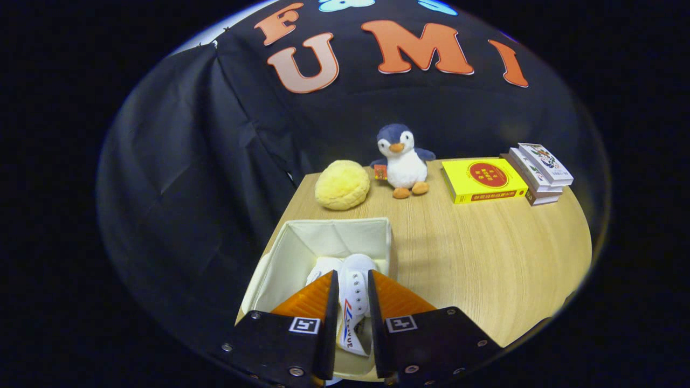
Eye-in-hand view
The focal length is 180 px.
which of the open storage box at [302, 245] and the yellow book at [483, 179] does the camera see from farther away yellow book
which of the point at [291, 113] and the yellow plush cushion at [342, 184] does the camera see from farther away point at [291, 113]
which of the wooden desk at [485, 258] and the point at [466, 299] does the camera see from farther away wooden desk at [485, 258]
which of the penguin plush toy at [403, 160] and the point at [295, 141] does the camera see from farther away point at [295, 141]
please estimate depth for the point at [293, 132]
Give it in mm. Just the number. 773
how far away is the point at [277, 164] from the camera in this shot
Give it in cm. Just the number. 87.2
